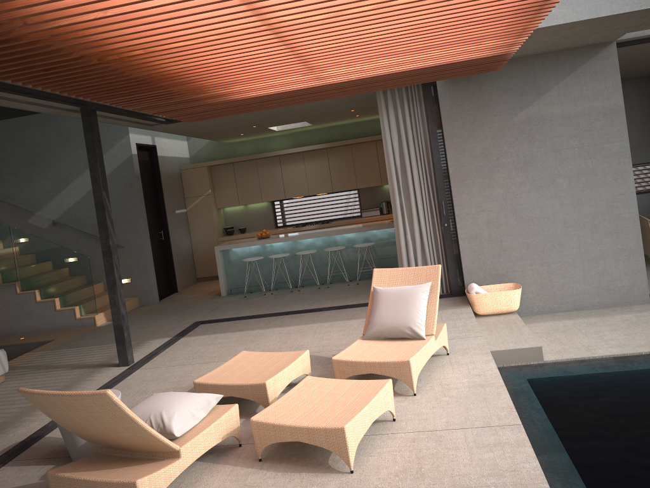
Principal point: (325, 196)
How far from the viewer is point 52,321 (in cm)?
903

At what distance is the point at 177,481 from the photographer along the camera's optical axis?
3556mm

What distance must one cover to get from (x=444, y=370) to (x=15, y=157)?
30.2ft

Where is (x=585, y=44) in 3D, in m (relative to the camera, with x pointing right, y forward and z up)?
(3.17, 6.83, 1.86)

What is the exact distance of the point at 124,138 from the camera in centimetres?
1022

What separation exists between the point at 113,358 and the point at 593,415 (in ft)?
17.3

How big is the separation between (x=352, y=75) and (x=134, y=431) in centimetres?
383

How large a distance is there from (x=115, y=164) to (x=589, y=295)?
8061 millimetres

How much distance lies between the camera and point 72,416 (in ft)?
10.5

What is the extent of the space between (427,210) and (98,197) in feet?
13.7

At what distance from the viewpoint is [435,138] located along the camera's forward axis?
7.46 meters

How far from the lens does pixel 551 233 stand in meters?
7.08

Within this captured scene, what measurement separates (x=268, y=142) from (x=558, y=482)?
9916 mm

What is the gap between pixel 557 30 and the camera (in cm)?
582

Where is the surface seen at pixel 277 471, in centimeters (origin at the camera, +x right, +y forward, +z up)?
(-30, 350, -171)

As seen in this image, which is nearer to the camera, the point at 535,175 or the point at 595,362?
the point at 595,362

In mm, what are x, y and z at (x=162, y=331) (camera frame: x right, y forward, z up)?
(-2290, 7890, -1890)

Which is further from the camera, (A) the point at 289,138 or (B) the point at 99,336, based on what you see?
(A) the point at 289,138

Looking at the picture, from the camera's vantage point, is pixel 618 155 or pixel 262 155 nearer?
pixel 618 155

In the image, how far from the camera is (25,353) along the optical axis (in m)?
7.72

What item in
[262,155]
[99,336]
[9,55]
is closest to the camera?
[9,55]

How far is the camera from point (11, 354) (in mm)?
8556

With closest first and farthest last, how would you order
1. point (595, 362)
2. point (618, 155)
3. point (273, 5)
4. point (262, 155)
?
point (273, 5) → point (595, 362) → point (618, 155) → point (262, 155)
